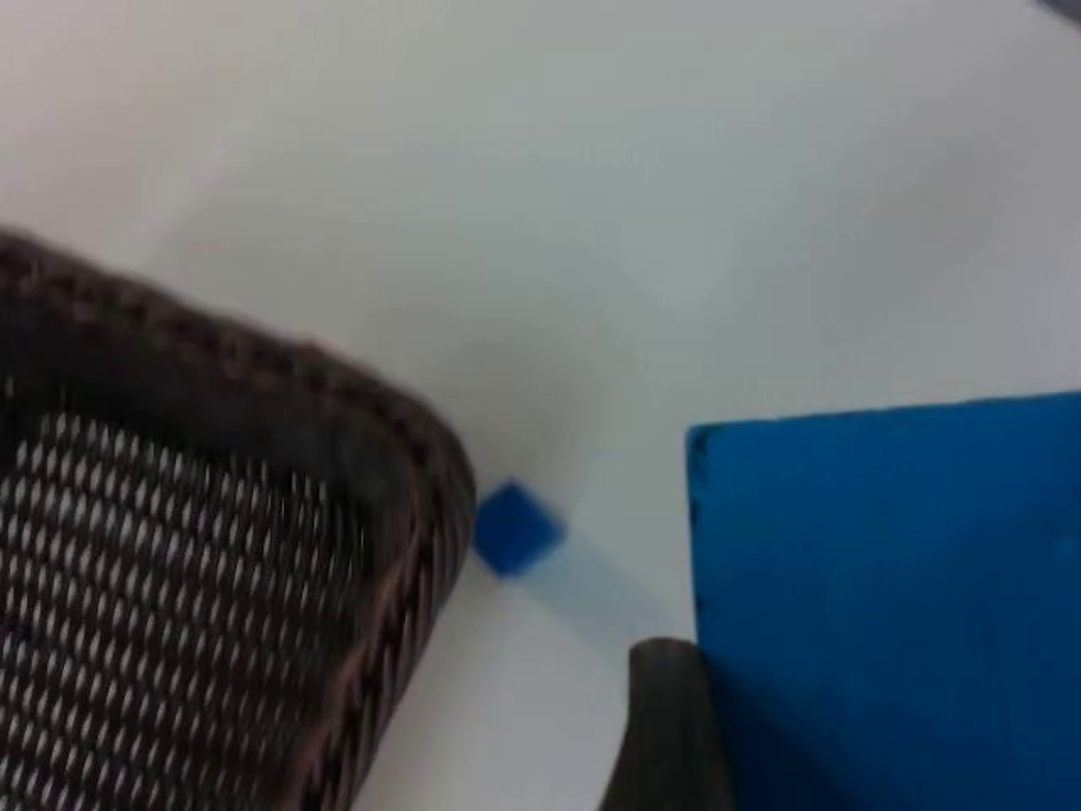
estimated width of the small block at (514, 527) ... 3 centimeters
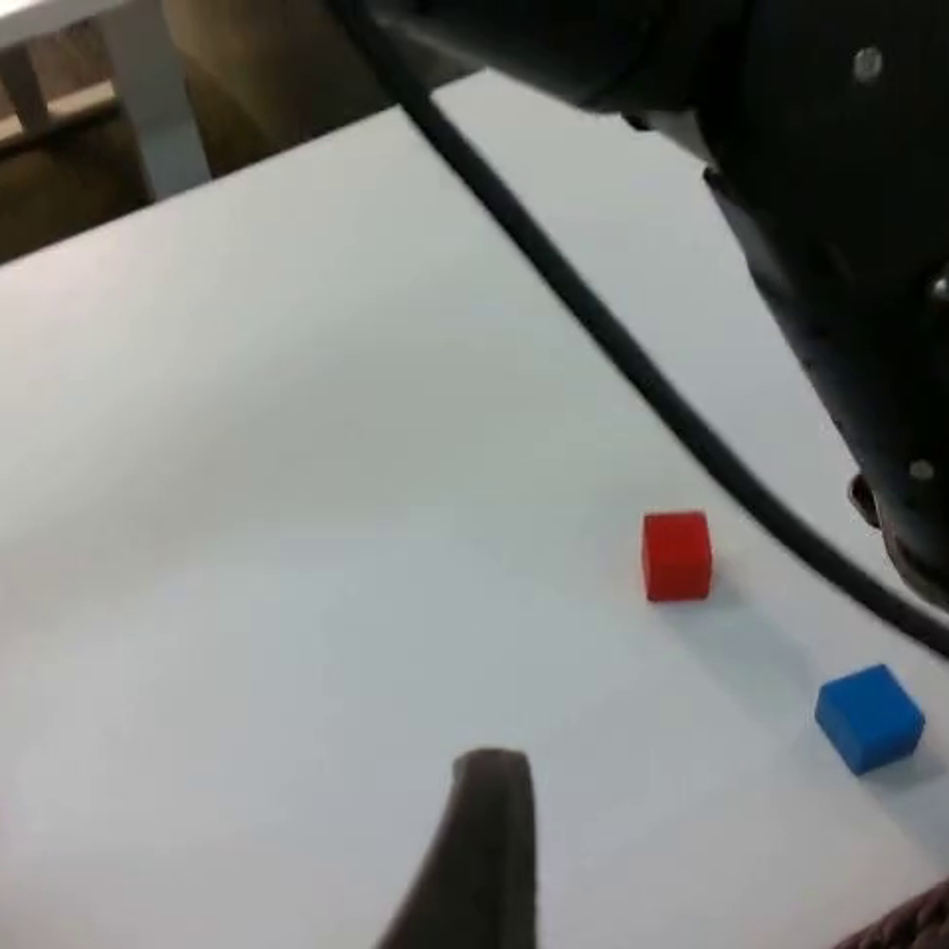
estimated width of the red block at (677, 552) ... 3 centimeters
